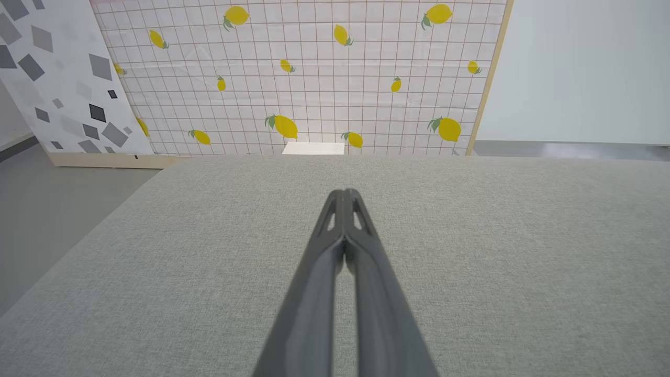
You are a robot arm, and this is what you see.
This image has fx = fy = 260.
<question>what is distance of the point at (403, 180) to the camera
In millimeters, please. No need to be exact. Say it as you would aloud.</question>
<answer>three hundred sixty-eight millimetres</answer>
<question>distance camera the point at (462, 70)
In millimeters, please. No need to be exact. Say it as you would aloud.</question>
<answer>eight hundred ten millimetres</answer>
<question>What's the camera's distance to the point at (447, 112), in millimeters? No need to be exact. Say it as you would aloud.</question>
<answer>eight hundred ninety-one millimetres</answer>
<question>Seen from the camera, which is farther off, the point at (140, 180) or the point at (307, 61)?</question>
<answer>the point at (140, 180)</answer>
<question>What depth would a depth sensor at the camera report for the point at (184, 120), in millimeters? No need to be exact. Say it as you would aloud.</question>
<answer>nine hundred seventy-nine millimetres</answer>
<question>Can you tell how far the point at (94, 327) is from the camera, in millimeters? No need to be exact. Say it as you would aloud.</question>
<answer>two hundred six millimetres</answer>
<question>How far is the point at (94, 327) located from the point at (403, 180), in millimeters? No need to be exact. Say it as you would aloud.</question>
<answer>three hundred sixty-eight millimetres</answer>
